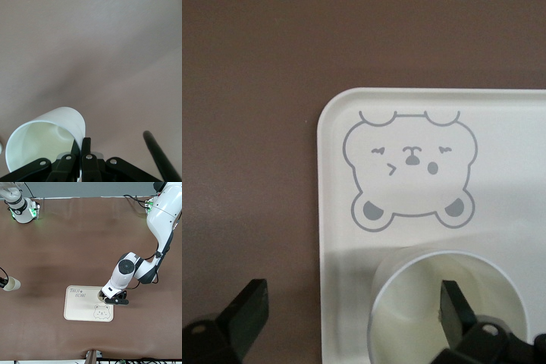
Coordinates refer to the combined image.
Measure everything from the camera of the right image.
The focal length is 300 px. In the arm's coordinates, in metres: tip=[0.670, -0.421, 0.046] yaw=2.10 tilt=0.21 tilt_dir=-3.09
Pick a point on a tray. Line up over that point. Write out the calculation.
Tray: pixel (528, 159)
Spot straight below the gripper: (352, 277)
Gap right in the picture: about 0.141 m
Gap up in the picture: about 0.087 m
Picture right, in the arm's axes = (cos(yaw), sin(yaw)) = (cos(2.10), sin(2.10)) = (-0.505, 0.863)
Picture up, in the arm's axes = (-sin(yaw), cos(yaw)) = (-0.863, -0.505)
Move = gap right * picture right + gap up * picture up = 0.141 * (-0.505, 0.863) + 0.087 * (-0.863, -0.505) = (-0.146, 0.078) m
New position = tip + move = (0.670, -0.421) + (-0.146, 0.078) = (0.524, -0.343) m
Length of the move = sqrt((-0.146)^2 + 0.078^2) = 0.166 m
Lined up to begin with (within 0.02 m)? 0.166 >= 0.02, so no
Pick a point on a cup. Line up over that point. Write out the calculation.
Cup: pixel (414, 304)
Spot straight below the gripper: (352, 277)
Gap right in the picture: about 0.046 m
Gap up in the picture: about -0.021 m
Picture right, in the arm's axes = (cos(yaw), sin(yaw)) = (cos(2.10), sin(2.10)) = (-0.505, 0.863)
Picture up, in the arm's axes = (-sin(yaw), cos(yaw)) = (-0.863, -0.505)
Move = gap right * picture right + gap up * picture up = 0.046 * (-0.505, 0.863) + (-0.021) * (-0.863, -0.505) = (-0.005, 0.050) m
New position = tip + move = (0.670, -0.421) + (-0.005, 0.050) = (0.665, -0.371) m
Length of the move = sqrt((-0.005)^2 + 0.050^2) = 0.050 m
Lined up to begin with (within 0.02 m)? 0.050 >= 0.02, so no
